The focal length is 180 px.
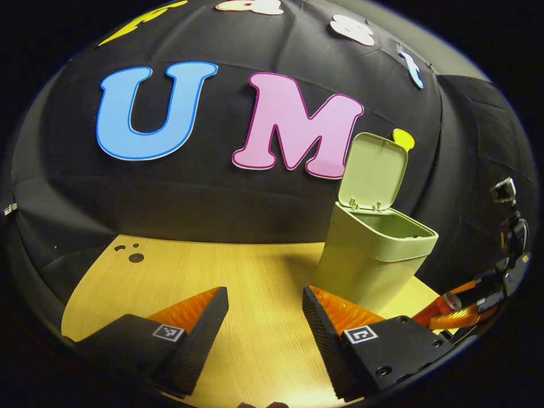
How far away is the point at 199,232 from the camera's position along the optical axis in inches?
21.34

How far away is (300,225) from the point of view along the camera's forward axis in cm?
60.6

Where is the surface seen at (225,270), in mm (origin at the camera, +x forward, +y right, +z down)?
(470, -129, 212)

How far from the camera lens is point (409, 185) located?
0.623m

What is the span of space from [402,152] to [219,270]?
598 millimetres

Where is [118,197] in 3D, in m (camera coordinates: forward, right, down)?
(0.404, -0.461, -0.026)

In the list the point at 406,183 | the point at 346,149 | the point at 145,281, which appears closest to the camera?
the point at 145,281

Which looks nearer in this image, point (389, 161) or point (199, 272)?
point (389, 161)

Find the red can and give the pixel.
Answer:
(446,301)

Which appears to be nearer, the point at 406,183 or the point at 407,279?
the point at 407,279

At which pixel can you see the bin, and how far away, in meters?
(374,255), 0.235 meters

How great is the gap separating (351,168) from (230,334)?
47.2 centimetres

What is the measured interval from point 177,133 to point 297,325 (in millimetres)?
566

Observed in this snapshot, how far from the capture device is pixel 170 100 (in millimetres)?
308

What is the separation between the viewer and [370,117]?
0.447 metres

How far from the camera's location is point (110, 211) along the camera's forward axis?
417mm

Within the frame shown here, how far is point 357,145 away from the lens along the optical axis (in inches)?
13.53

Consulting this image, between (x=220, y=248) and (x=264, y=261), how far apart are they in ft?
0.501

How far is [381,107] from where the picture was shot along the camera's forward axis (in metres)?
0.435
